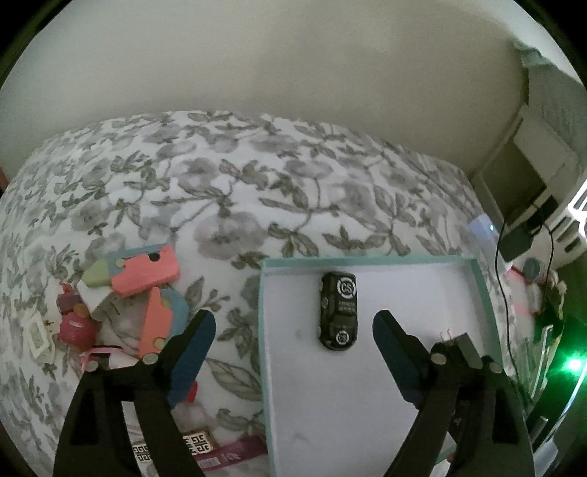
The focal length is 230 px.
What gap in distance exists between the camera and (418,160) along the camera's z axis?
1.270 feet

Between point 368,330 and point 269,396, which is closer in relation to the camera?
point 269,396

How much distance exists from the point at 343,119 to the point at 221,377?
1.603 feet

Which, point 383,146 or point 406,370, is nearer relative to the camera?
point 406,370

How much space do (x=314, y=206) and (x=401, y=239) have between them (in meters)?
0.122

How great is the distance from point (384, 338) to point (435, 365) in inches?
1.25

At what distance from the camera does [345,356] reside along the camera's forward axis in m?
0.188

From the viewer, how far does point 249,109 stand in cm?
39.5

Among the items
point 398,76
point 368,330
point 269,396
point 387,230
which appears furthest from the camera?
point 398,76

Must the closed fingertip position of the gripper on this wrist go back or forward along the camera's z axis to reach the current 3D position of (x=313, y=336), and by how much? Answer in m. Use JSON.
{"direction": "forward", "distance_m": 0.063}

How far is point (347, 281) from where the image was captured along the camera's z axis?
0.640ft

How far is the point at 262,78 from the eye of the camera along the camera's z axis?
13.42 inches

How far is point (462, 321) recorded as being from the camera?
0.725 ft

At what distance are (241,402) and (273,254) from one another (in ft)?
0.485

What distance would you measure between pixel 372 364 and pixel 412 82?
1.631 feet

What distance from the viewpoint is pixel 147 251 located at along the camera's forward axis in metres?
0.187

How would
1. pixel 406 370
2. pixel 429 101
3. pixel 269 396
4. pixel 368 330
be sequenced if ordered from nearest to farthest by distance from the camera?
1. pixel 406 370
2. pixel 269 396
3. pixel 368 330
4. pixel 429 101

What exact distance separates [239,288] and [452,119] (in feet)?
1.844

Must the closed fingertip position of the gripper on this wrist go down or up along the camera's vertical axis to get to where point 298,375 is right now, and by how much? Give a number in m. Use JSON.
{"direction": "down", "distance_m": 0.071}

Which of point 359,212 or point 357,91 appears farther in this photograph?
point 357,91

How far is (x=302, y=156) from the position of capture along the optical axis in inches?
12.50

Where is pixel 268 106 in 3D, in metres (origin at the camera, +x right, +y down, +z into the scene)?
(-0.050, -0.298, 0.393)

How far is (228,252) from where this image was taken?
0.224 meters

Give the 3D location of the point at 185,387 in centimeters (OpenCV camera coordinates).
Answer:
(-4.2, 5.3, 7.0)

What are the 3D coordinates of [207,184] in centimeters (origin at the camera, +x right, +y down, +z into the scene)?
(-10.8, -8.6, 26.2)

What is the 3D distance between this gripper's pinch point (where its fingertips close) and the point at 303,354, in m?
0.077

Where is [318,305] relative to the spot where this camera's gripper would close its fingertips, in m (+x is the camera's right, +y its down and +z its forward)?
(0.025, 0.016, 0.078)
